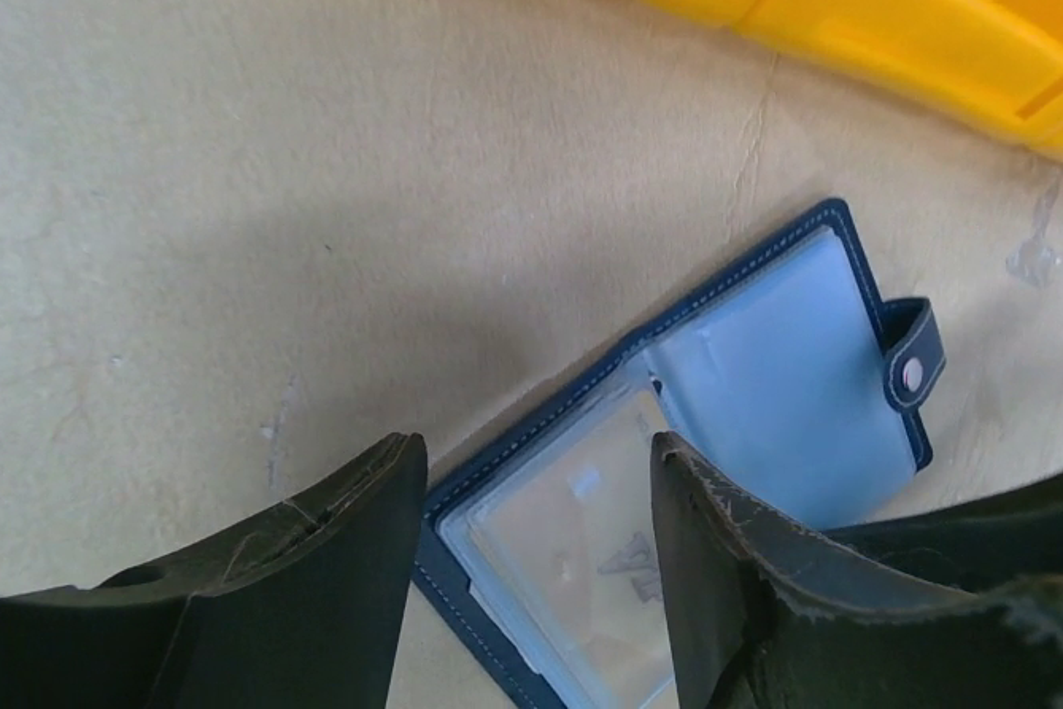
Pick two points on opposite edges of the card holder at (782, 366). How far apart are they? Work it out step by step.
Physical size ~ 16.5 cm
Opposite edges: (479, 658), (916, 297)
Size in pixels = sqrt((916 - 479)**2 + (658 - 297)**2) = 567 px
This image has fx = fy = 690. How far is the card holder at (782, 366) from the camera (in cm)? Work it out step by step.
Depth = focal length * physical size / size in pixels = 690 * 16.5 / 567 = 20.1 cm
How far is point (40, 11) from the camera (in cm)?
11.8
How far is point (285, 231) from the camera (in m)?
0.143
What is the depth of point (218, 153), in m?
0.135
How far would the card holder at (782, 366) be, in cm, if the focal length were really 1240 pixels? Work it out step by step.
Depth = focal length * physical size / size in pixels = 1240 * 16.5 / 567 = 36.1 cm
